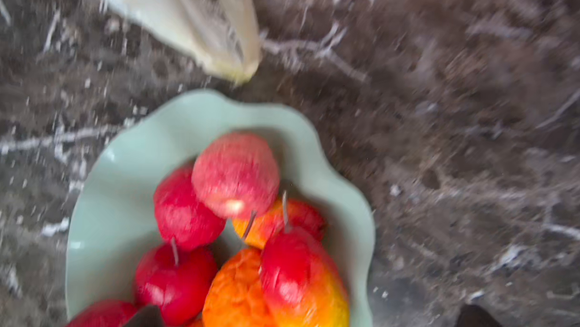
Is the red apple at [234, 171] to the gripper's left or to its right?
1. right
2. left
2.
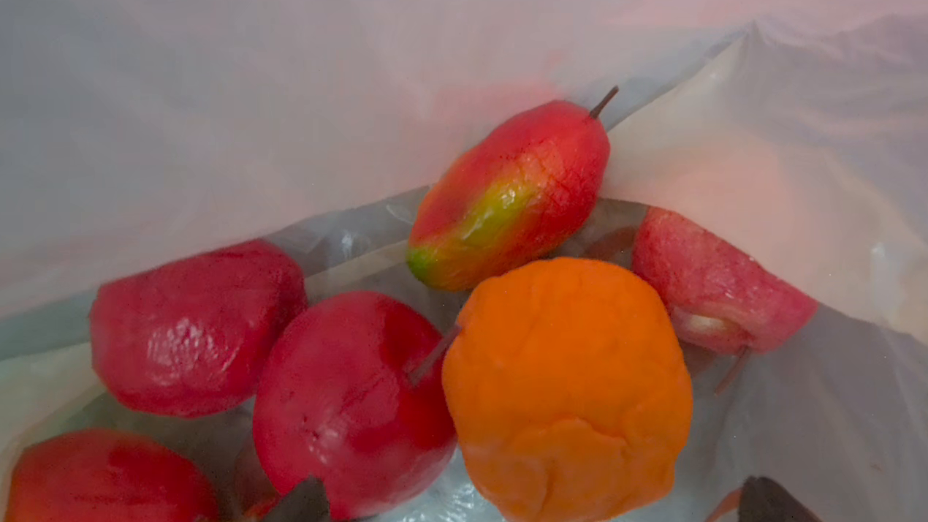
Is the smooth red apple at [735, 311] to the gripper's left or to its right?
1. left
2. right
2.
